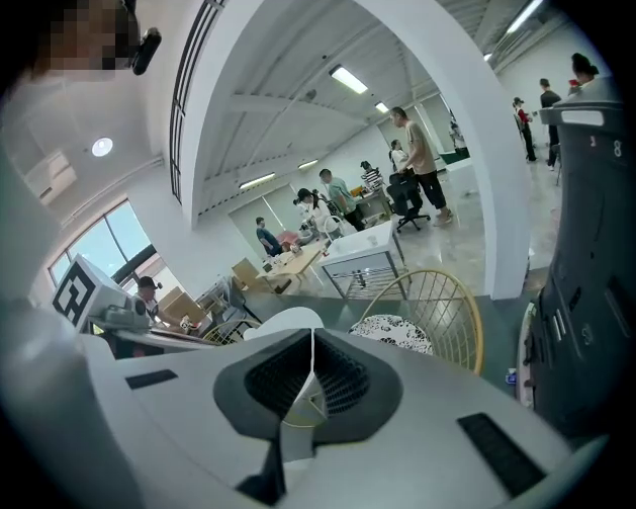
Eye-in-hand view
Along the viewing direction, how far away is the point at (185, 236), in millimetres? 3478 mm
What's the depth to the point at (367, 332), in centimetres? 58.5 cm
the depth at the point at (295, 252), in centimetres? 231.6 cm
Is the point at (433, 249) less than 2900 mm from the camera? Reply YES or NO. YES
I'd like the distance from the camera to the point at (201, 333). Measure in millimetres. 1177 mm
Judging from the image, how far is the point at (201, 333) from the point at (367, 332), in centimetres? 154.2 cm
